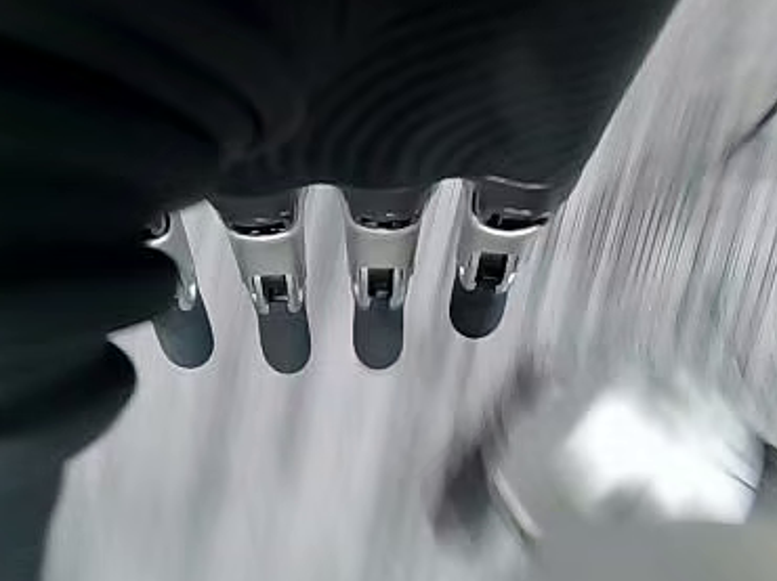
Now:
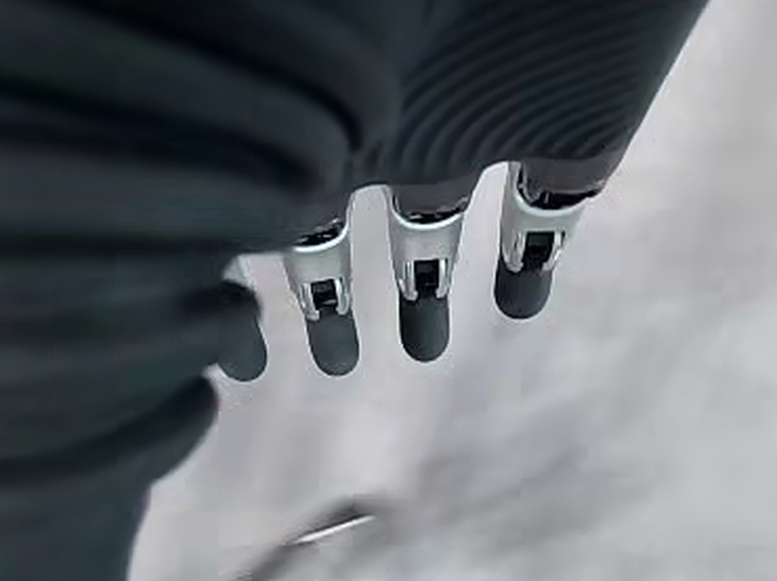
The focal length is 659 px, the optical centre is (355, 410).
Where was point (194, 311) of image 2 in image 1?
on the gripper
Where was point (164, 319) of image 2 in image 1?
on the gripper
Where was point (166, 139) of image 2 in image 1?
on the gripper
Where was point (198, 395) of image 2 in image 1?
on the gripper
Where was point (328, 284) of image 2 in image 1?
moved
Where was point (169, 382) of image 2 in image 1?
on the gripper
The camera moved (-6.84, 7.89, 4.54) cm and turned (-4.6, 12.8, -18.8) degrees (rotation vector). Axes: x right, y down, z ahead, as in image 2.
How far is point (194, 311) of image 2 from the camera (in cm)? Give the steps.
Match in image 1: it moves with the camera, so can't triangulate
Depth ≈ 6.4 cm
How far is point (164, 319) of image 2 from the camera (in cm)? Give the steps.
Match in image 1: it moves with the camera, so can't triangulate
Depth ≈ 6.1 cm
